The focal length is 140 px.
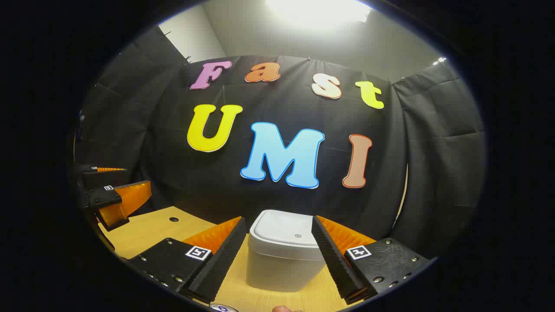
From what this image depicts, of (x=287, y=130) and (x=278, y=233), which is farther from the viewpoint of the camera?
(x=287, y=130)

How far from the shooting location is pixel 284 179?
588mm

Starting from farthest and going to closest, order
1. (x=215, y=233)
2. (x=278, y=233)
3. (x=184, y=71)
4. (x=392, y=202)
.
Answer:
(x=184, y=71) > (x=392, y=202) > (x=278, y=233) > (x=215, y=233)

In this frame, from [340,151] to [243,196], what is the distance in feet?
1.66

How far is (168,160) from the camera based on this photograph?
24.01 inches

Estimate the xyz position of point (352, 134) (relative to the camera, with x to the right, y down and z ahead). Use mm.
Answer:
(370, -146, 609)

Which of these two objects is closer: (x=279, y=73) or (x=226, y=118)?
(x=226, y=118)

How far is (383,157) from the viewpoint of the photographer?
0.60 meters

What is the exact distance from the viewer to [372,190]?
0.60 meters

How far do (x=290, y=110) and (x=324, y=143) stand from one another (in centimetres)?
24.4

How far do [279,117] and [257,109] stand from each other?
0.12m

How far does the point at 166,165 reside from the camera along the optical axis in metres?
0.61

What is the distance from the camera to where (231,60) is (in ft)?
2.42

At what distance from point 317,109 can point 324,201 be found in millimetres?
512

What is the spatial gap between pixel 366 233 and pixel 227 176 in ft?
2.73

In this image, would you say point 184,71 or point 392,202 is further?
point 184,71

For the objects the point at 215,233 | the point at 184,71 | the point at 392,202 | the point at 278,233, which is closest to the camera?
the point at 215,233

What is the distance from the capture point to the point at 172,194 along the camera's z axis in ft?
2.00

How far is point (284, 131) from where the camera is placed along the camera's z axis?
61.5 cm

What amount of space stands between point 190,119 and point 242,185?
509 mm

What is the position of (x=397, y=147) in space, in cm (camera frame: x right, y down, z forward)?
(68.3, -8.1, 57.5)

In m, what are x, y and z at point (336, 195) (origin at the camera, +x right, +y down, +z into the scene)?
(0.277, 0.189, 0.598)

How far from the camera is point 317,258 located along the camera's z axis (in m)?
0.19
